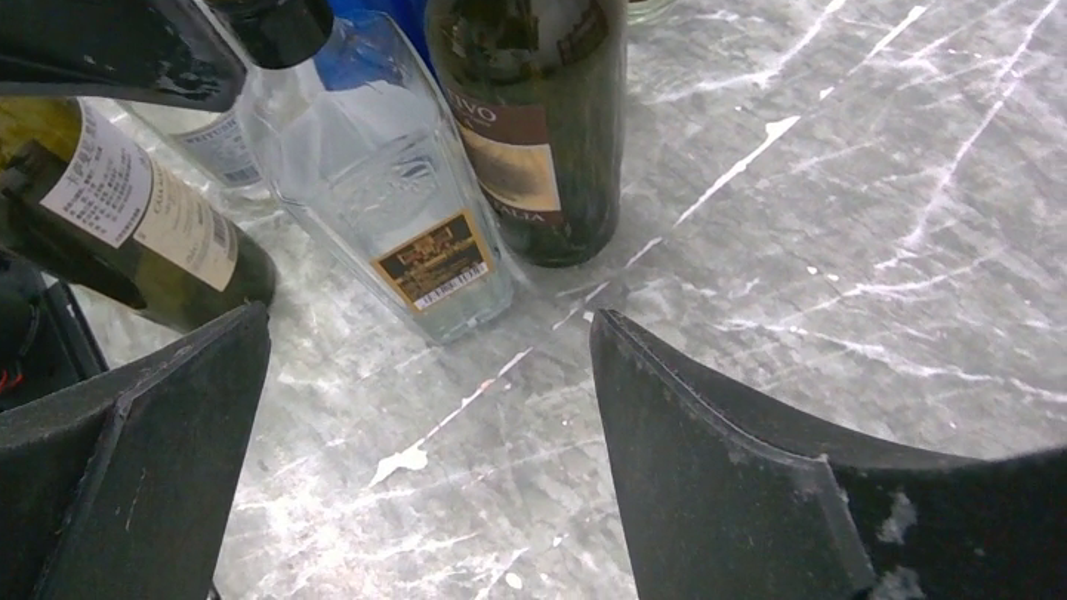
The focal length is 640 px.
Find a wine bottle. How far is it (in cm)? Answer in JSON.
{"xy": [22, 169], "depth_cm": 24.7}
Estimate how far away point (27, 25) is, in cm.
12.2
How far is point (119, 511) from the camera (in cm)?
8.5
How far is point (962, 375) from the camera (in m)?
0.31
